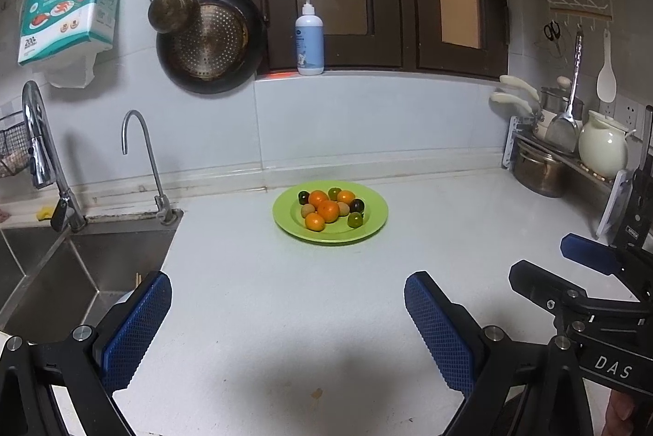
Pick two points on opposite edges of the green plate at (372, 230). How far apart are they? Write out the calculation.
True size ≈ 21.7 cm
Edges: (272, 211), (388, 214)
Apparent size = sqrt((388 - 272)^2 + (214 - 211)^2) = 116 px
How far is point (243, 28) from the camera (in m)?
0.470
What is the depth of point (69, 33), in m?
0.354
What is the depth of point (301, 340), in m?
0.306
